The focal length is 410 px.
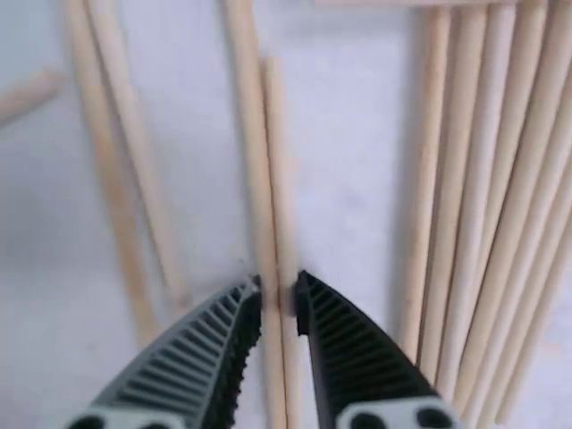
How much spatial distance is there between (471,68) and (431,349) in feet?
0.343

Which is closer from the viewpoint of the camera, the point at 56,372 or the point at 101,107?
the point at 101,107

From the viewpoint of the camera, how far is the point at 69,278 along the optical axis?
0.455ft

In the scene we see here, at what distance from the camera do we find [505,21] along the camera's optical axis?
103 mm

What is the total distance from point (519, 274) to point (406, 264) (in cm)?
3.9

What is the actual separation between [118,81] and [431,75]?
0.272 ft

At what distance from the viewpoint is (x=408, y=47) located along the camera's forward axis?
10.7cm

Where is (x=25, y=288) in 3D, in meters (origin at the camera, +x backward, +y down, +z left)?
(-0.140, 0.027, 0.087)

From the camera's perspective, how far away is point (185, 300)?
0.145 m

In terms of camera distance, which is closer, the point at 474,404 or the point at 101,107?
the point at 101,107

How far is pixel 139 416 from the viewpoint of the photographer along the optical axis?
0.078 meters

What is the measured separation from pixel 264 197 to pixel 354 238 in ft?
0.112

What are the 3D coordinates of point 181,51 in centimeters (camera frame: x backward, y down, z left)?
(-10.6, -4.1, 2.5)

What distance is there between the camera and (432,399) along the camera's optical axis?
8.1 cm

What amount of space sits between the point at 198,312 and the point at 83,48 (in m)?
0.074

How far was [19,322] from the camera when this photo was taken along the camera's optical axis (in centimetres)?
14.7

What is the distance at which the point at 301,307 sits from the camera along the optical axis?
120 millimetres

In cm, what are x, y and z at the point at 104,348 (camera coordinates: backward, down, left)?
(-15.5, 5.2, 6.6)

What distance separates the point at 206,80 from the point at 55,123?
0.044m

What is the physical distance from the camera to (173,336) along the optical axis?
0.100 meters
